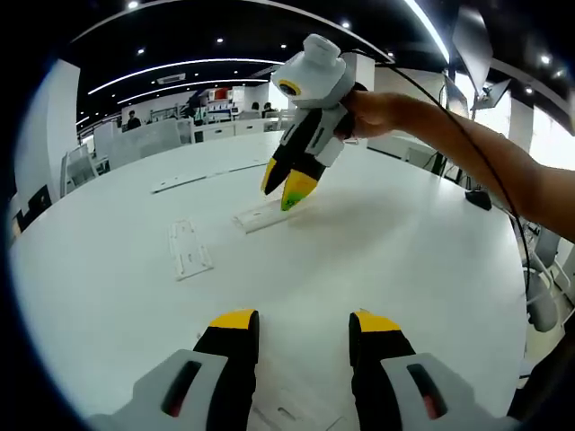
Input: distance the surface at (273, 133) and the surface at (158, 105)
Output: 644.0 centimeters
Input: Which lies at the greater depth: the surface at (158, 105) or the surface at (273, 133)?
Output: the surface at (158, 105)
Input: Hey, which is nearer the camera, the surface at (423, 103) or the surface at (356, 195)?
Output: the surface at (423, 103)
